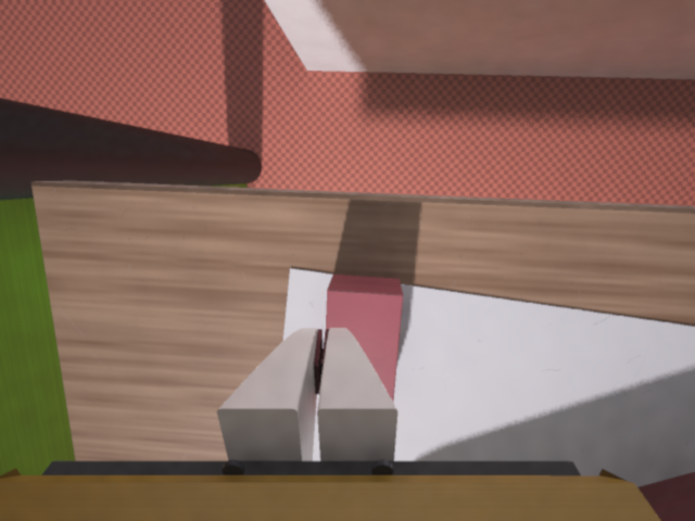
Give the depth of the point at x=566, y=102 relative to the camera.
89.2 cm
Give the depth of the block near x=369, y=319 relative to the camera.
15.1 cm
Give the depth of the point at x=458, y=268 relative to the camera.
16.9 cm
Give the depth of the point at x=240, y=270 relative to the camera.
17.6 cm
